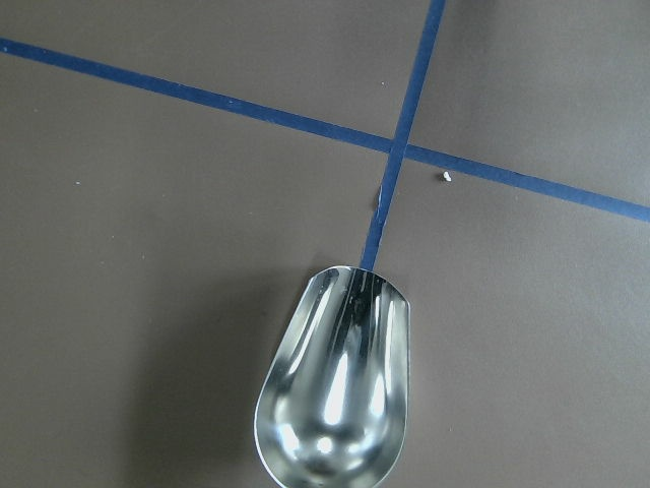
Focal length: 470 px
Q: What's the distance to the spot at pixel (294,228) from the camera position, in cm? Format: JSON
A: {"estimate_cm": 33.8}
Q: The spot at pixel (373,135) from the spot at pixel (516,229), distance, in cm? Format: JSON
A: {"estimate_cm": 12.3}
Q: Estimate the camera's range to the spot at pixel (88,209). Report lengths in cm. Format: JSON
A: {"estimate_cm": 33.6}
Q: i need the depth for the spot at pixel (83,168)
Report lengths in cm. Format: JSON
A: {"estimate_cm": 33.5}
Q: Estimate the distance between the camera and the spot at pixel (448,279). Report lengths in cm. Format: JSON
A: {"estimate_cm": 34.0}
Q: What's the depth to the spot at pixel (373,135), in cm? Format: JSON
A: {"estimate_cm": 33.6}
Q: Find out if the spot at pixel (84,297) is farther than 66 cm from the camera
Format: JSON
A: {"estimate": false}
